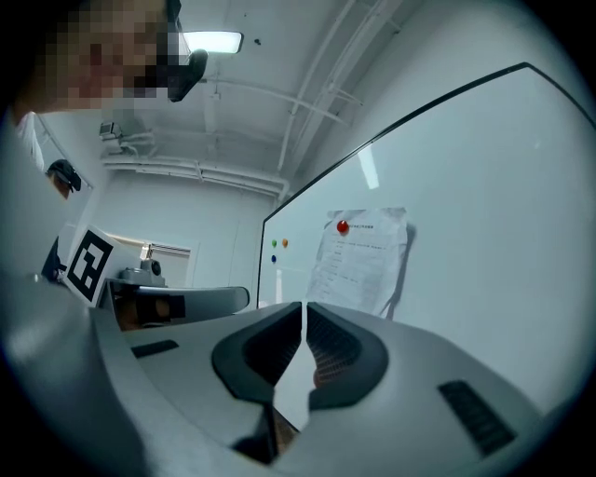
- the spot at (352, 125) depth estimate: 1.27 meters
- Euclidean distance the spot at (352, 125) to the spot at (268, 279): 1.73 meters
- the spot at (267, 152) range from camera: 2.43 meters
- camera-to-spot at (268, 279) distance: 0.58 meters
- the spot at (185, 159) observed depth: 1.57 meters
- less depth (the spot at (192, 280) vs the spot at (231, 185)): the spot at (192, 280)
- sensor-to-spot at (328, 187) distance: 0.42 meters
